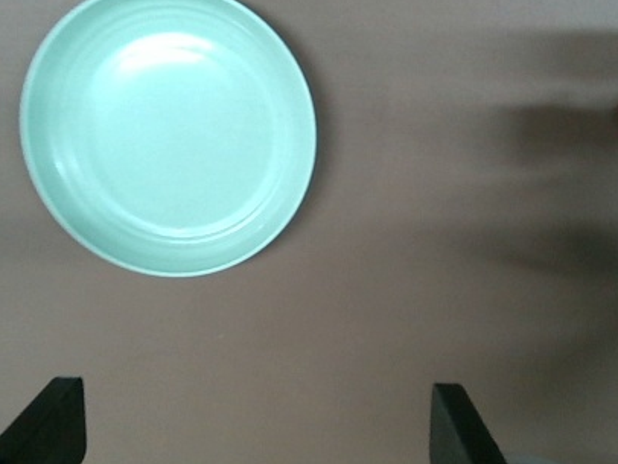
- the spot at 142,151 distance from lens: 41 cm
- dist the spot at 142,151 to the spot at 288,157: 10 cm
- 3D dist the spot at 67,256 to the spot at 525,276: 34 cm
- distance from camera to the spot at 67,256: 44 cm
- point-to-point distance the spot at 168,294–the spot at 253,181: 11 cm
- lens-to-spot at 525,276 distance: 43 cm
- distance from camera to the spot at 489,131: 40 cm
